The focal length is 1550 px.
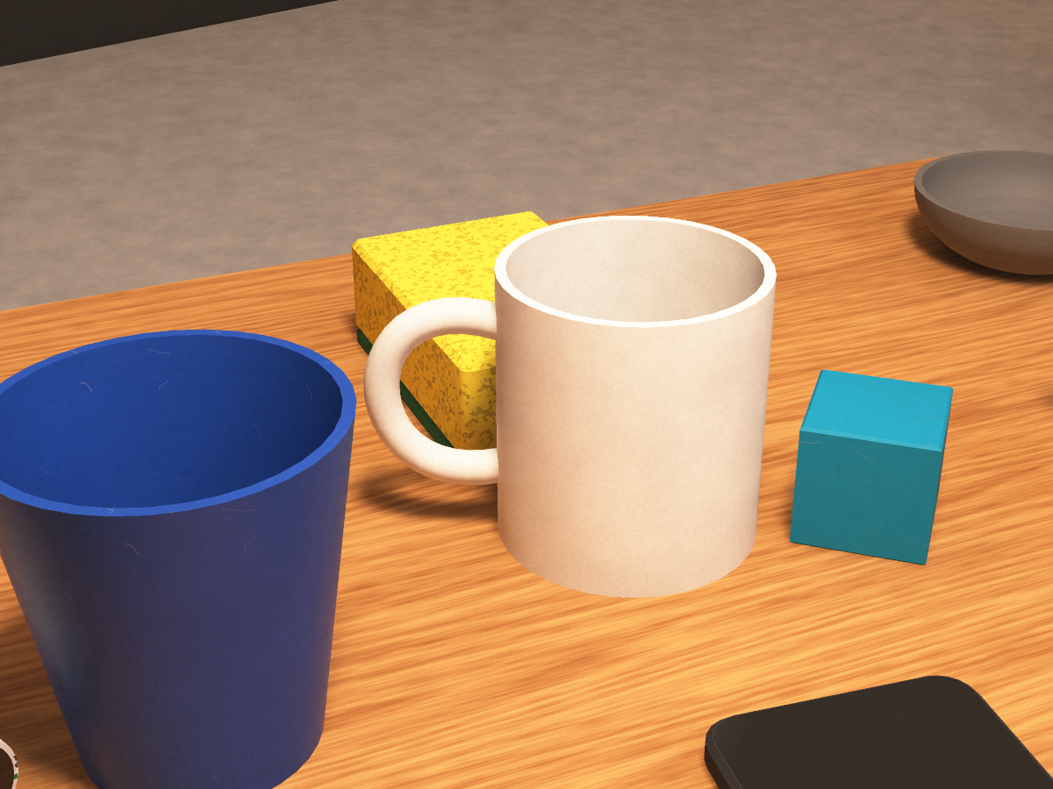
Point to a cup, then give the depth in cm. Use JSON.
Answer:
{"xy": [187, 588], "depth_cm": 30.8}

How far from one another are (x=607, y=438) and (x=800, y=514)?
0.072 meters

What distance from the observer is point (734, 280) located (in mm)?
435

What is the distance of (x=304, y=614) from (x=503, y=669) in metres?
0.076

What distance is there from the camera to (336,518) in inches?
13.11

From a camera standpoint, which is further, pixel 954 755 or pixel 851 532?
pixel 851 532

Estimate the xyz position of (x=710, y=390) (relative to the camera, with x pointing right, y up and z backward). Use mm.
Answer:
(47, 1, -395)

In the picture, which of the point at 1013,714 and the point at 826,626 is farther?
the point at 826,626

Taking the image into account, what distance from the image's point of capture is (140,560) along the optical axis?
302 mm

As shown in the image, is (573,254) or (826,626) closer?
(826,626)

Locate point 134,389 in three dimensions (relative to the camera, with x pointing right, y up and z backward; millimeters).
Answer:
(-93, 1, -367)

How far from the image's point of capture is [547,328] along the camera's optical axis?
0.391m

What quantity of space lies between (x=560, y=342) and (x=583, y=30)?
297.2cm

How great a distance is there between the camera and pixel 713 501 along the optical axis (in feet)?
1.353

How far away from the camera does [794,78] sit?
2.946 m

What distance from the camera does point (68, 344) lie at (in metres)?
0.558

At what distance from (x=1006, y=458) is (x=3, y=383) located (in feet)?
0.990

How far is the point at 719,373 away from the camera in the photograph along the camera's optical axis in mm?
394
